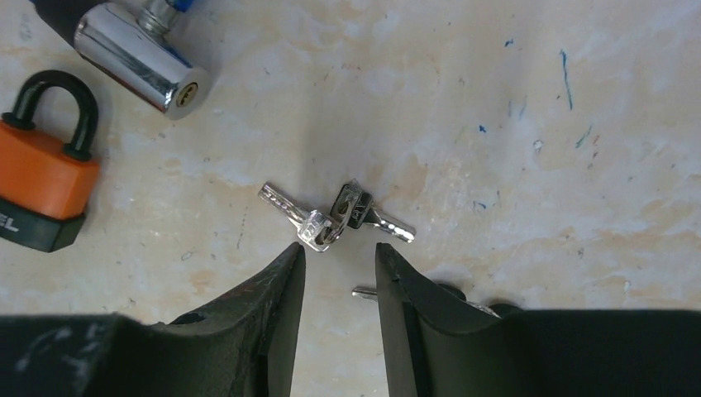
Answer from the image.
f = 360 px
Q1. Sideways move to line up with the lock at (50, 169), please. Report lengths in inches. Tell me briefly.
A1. It comes to 4.6 inches to the left.

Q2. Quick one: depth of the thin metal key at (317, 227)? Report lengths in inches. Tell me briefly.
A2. Maybe 6.4 inches.

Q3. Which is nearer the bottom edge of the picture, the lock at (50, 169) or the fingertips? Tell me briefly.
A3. The fingertips are closer to the bottom edge than the lock at (50, 169).

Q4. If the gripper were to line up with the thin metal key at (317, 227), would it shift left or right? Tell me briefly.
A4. The answer is left.

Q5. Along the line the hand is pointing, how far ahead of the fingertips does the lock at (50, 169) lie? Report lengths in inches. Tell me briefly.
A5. 0.9 inches forward.

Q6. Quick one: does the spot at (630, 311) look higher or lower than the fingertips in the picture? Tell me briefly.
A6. In the picture, the spot at (630, 311) appears lower than the fingertips.

